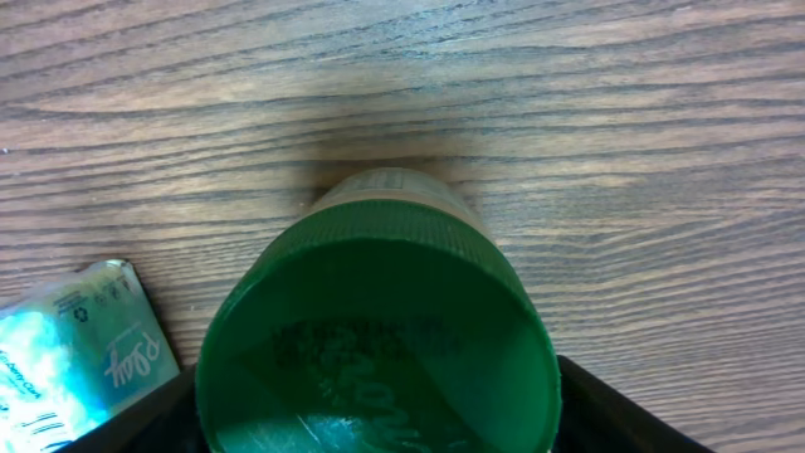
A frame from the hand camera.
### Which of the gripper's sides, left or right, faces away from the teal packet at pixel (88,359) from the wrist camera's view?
Right

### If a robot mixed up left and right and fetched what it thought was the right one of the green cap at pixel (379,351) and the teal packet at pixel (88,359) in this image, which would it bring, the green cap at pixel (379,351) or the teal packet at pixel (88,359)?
The teal packet

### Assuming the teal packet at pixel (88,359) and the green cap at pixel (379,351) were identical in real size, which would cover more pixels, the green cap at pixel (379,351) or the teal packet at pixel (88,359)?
The green cap

